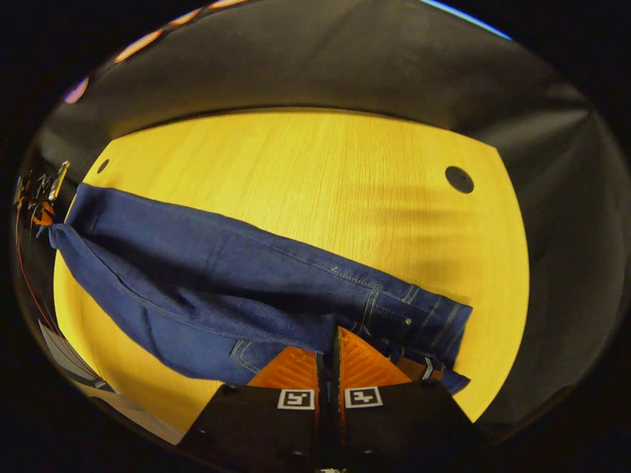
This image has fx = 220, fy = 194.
Between pixel (323, 297) and pixel (483, 206), which is at greater depth?
[1] pixel (323, 297)
[2] pixel (483, 206)
2
Depth estimate for pixel (177, 109), please.
[1] 0.025 m
[2] 0.118 m
[3] 0.255 m
[4] 0.055 m
3
What depth would a depth sensor at the camera report for pixel (322, 289)?
[1] 0.399 m
[2] 0.195 m
2
Which has the larger depth value, pixel (452, 108) or pixel (392, 117)?
[1] pixel (392, 117)
[2] pixel (452, 108)
1
Taking depth into account, what's the distance between pixel (392, 117) and pixel (258, 200)?
[1] 0.109 m
[2] 0.405 m
[3] 0.169 m
[4] 0.261 m
4
Find the real distance, not the image one, between pixel (452, 108) and pixel (177, 109).
[1] 0.671 m
[2] 0.471 m
2
the depth at pixel (258, 200)?
[1] 0.065 m
[2] 0.237 m
[3] 0.124 m
2
